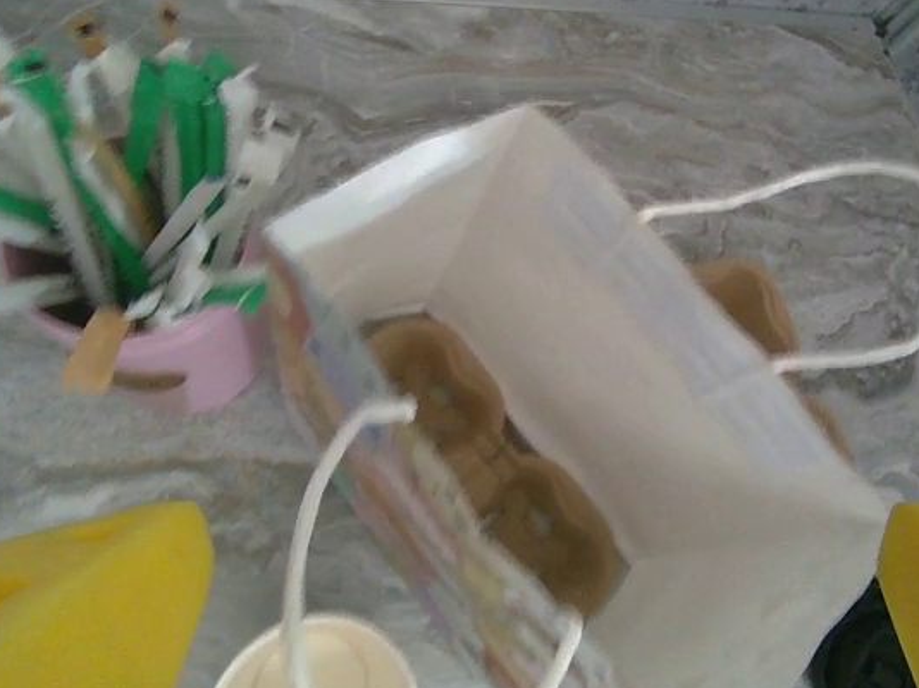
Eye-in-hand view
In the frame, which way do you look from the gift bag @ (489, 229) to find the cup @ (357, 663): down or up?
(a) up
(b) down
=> (b)
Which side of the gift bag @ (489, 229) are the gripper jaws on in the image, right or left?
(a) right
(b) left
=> (a)
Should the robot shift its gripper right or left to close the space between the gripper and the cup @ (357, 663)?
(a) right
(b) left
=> (b)
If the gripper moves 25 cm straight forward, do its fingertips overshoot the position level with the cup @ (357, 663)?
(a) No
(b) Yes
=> (b)
